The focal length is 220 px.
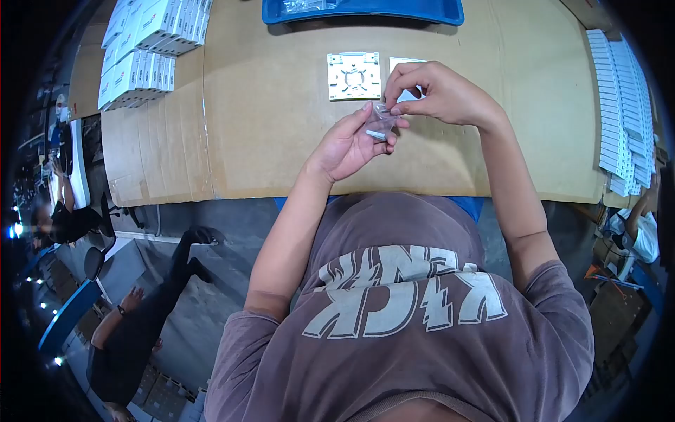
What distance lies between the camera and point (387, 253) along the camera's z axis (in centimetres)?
27.1

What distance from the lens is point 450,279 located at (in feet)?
0.750

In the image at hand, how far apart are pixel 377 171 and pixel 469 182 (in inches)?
7.46

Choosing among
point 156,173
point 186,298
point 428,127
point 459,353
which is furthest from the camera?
point 186,298

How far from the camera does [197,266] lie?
4.252 ft

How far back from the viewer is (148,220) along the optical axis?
1324 millimetres

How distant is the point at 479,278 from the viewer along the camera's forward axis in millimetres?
223

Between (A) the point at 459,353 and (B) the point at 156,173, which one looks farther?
(B) the point at 156,173

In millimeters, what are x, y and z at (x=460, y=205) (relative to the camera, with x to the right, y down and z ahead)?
(243, -24, 402)

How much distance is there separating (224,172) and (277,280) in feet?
0.818

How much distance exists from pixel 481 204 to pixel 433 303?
0.358m

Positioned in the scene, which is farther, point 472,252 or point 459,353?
point 472,252

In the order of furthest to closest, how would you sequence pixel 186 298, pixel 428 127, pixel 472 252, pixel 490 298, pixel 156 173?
pixel 186 298 > pixel 156 173 > pixel 428 127 > pixel 472 252 > pixel 490 298

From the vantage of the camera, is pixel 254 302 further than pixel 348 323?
Yes

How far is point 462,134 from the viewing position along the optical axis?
0.338 meters

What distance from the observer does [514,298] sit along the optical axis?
187mm

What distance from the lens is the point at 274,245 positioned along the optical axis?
0.352 m

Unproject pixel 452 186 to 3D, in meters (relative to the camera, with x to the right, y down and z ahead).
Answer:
(0.211, -0.060, 0.380)

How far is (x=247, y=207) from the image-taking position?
129.3 cm

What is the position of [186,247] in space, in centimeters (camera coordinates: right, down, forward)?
(-101.3, 19.5, 111.9)

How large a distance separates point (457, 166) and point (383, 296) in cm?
28.4

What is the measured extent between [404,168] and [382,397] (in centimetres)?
34.8

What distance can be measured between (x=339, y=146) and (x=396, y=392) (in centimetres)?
31.3
